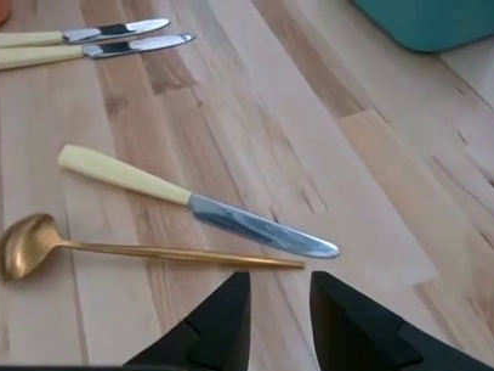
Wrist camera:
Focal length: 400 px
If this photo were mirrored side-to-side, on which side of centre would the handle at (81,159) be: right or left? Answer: Right
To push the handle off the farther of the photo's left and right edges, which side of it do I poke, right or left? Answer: Left
